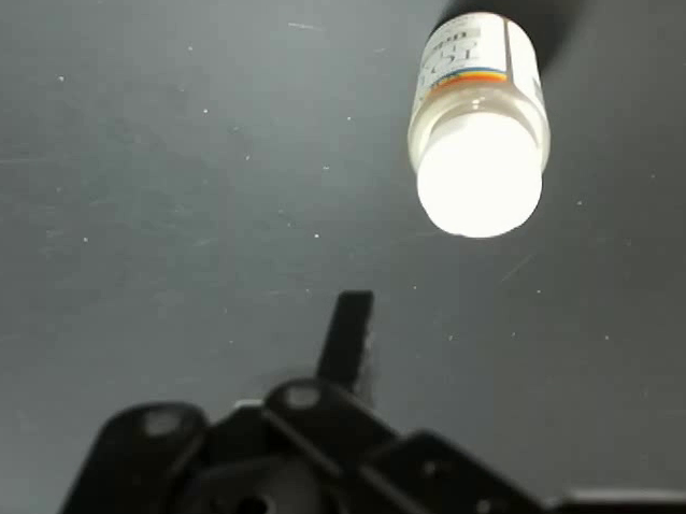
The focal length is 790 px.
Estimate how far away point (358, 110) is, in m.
0.364
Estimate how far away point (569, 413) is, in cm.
46.5
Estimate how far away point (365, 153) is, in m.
0.375
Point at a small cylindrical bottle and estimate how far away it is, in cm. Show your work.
Location: (477, 125)
Edges: (408, 138), (545, 112)
Span in the image = sqrt((545 - 408)**2 + (138 - 112)**2) = 139 px
True span ~ 4.8 cm
Depth = focal length * true span / span in the image = 790 * 4.8 / 139 = 27.3 cm
